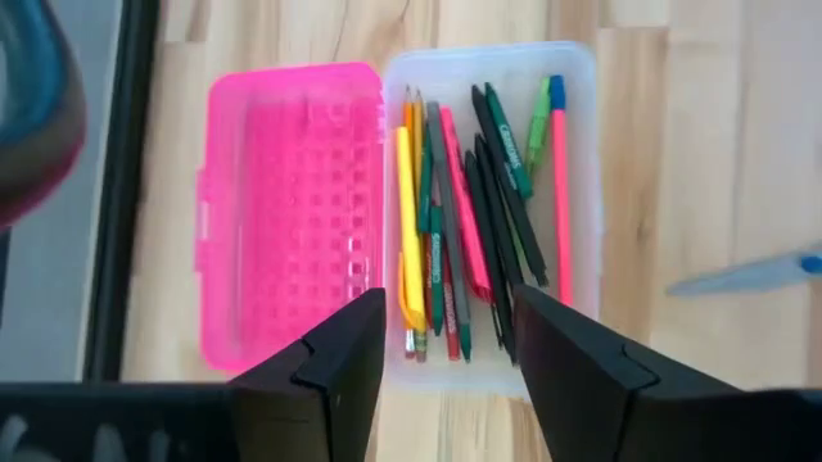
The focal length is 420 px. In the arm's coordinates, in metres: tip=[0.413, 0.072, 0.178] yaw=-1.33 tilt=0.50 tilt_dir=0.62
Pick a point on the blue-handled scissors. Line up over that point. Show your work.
Blue-handled scissors: at (784, 270)
Going straight down, the gripper lands at: (481, 293)
Gap right in the image: about 0.183 m
Gap up in the image: about 0.014 m
Image right, in the arm's axes = (cos(yaw), sin(yaw)) = (cos(-1.33), sin(-1.33)) = (0.238, -0.971)
Image up, in the arm's axes = (-sin(yaw), cos(yaw)) = (0.971, 0.238)
Move = gap right * image right + gap up * image up = 0.183 * (0.238, -0.971) + 0.014 * (0.971, 0.238) = (0.057, -0.174) m
Target = tip + move = (0.413, 0.072) + (0.057, -0.174) = (0.470, -0.102) m
Distance to move = sqrt(0.057^2 + (-0.174)^2) = 0.183 m
Lined up to begin with (within 0.02 m)? 0.183 >= 0.02, so no
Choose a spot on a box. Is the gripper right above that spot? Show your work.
Box: at (441, 71)
Going straight down, the gripper lands at: (481, 293)
Gap right in the image: about -0.024 m
Gap up in the image: about 0.151 m
Image right, in the arm's axes = (cos(yaw), sin(yaw)) = (cos(-1.33), sin(-1.33)) = (0.238, -0.971)
Image up, in the arm's axes = (-sin(yaw), cos(yaw)) = (0.971, 0.238)
Move = gap right * image right + gap up * image up = -0.024 * (0.238, -0.971) + 0.151 * (0.971, 0.238) = (0.141, 0.059) m
Target = tip + move = (0.413, 0.072) + (0.141, 0.059) = (0.554, 0.131) m
Distance to move = sqrt(0.141^2 + 0.059^2) = 0.153 m
Lined up (within 0.02 m)? 0.153 >= 0.02, so no
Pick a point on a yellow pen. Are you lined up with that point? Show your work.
Yellow pen: at (415, 306)
Going straight down, the gripper lands at: (481, 293)
Gap right in the image: about -0.043 m
Gap up in the image: about -0.009 m
Image right, in the arm's axes = (cos(yaw), sin(yaw)) = (cos(-1.33), sin(-1.33)) = (0.238, -0.971)
Image up, in the arm's axes = (-sin(yaw), cos(yaw)) = (0.971, 0.238)
Move = gap right * image right + gap up * image up = -0.043 * (0.238, -0.971) + (-0.009) * (0.971, 0.238) = (-0.019, 0.040) m
Target = tip + move = (0.413, 0.072) + (-0.019, 0.040) = (0.394, 0.112) m
Distance to move = sqrt((-0.019)^2 + 0.040^2) = 0.044 m
Lined up (within 0.02 m)? 0.044 >= 0.02, so no
